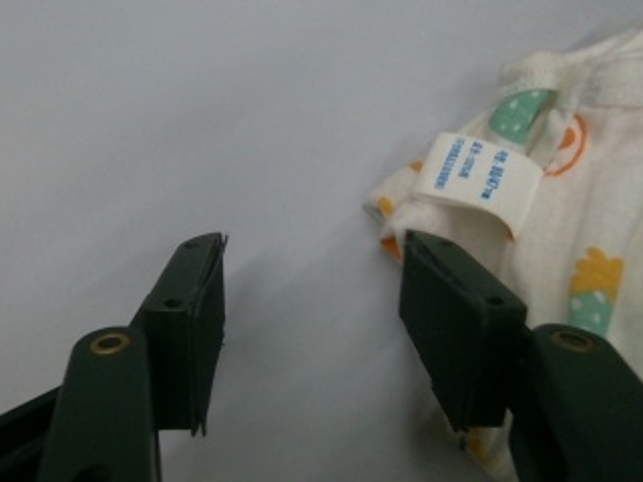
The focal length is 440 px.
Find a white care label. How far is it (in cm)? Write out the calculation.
Pixel: (479, 175)
Endpoints: (426, 158), (531, 200)
Size in pixels = √((531 − 426)² + (200 − 158)²) = 113 px
Real size ≈ 2.7 cm
Distance = focal length × real size ÷ size in pixels = 440 × 2.7 ÷ 113 = 10.5 cm
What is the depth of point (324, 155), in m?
0.132
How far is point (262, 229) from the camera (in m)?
0.123
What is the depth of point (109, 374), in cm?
6.0
